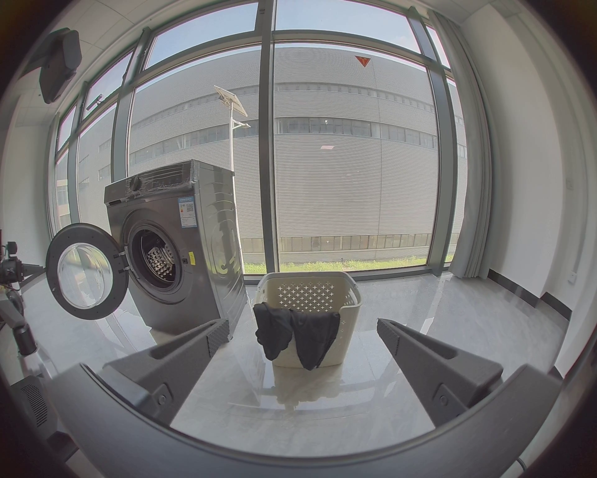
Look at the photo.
Prompt: i need the depth for the basket located at (x=311, y=298)
a. 2.511 m
b. 0.748 m
c. 1.120 m
d. 1.677 m
Response: b.

Prompt: distance from camera to the spot at (x=412, y=176)?
a. 0.676 m
b. 0.413 m
c. 1.106 m
Response: c.

Prompt: I'd like to know the distance between the spot at (x=210, y=130) and the spot at (x=351, y=196).
a. 1.169 m
b. 2.199 m
c. 0.621 m
d. 0.330 m
Response: a.

